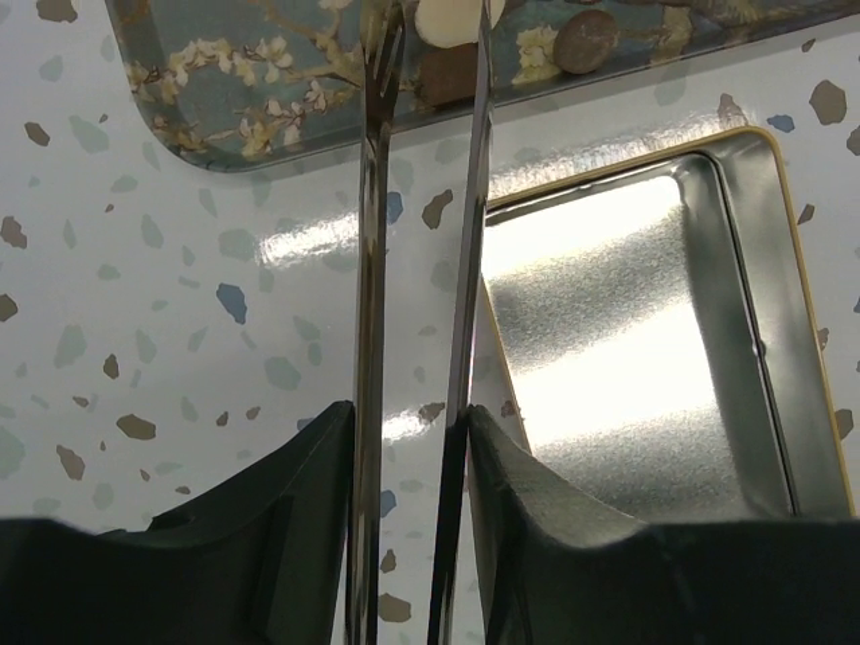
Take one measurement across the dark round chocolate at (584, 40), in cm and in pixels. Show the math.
Real size ≈ 2.1 cm
Edge pixels: (565, 26), (606, 57)
Apparent size = √((606 - 565)² + (57 - 26)²) = 51 px
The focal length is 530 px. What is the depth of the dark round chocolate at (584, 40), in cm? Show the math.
Depth = focal length × real size / apparent size = 530 × 2.1 / 51 = 21.8 cm
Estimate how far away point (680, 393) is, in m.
0.243
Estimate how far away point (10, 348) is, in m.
0.266
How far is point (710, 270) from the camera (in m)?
0.235
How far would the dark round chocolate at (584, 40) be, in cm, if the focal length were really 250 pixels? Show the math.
Depth = focal length × real size / apparent size = 250 × 2.1 / 51 = 10.3 cm
